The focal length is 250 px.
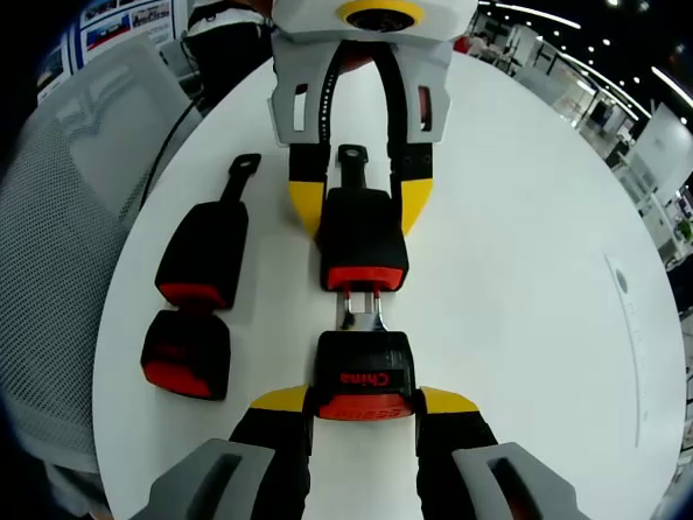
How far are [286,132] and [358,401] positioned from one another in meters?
0.145

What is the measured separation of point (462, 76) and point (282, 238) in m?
0.772

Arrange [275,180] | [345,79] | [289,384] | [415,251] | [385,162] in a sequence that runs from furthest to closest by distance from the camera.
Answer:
[345,79], [385,162], [275,180], [415,251], [289,384]

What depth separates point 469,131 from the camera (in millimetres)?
313

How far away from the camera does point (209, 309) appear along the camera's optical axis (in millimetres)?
136

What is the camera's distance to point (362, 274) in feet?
0.471

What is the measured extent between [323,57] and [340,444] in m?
0.212

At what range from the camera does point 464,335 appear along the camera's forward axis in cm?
15.3

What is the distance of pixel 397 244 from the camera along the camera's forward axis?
148mm

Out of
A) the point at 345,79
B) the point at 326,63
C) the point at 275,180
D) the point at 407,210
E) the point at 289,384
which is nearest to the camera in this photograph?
the point at 326,63

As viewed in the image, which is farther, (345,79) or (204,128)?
(345,79)

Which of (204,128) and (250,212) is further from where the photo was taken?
(204,128)

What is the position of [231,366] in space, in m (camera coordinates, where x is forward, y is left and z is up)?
(0.131, 0.071, -0.065)

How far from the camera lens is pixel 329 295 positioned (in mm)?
160

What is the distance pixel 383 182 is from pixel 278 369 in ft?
0.586

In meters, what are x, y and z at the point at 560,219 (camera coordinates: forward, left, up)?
(0.239, -0.287, 0.058)

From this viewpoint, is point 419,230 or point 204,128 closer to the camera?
point 419,230

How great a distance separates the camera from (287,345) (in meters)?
0.142

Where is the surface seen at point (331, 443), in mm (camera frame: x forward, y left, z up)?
(114, 9, -105)

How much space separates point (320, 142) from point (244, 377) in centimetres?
14.5

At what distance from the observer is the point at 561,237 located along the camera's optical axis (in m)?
0.221

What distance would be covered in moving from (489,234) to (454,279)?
0.229 ft

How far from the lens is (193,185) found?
0.204 metres
